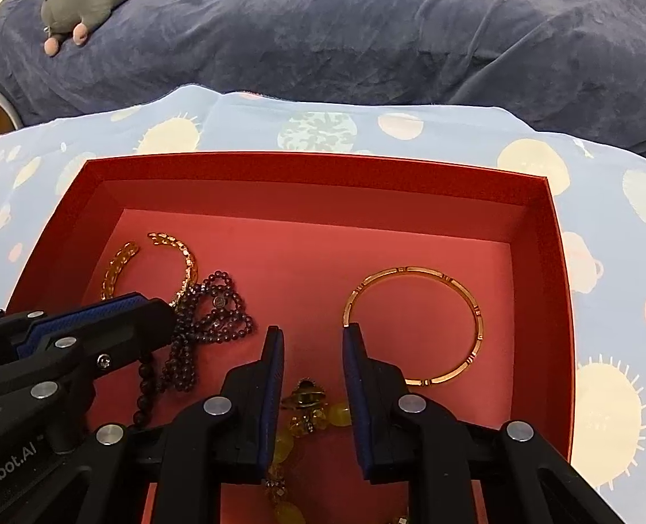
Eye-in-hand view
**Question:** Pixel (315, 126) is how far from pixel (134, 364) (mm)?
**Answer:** 179

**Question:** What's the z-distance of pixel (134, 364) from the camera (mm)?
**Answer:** 156

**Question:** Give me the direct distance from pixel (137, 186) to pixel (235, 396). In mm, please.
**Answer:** 151

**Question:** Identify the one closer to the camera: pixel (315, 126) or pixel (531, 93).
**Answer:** pixel (315, 126)

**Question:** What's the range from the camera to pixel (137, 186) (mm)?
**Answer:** 183

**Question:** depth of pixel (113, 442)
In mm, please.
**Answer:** 61

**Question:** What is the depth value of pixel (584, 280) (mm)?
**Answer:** 146

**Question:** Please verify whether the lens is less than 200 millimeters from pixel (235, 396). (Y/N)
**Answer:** Y.

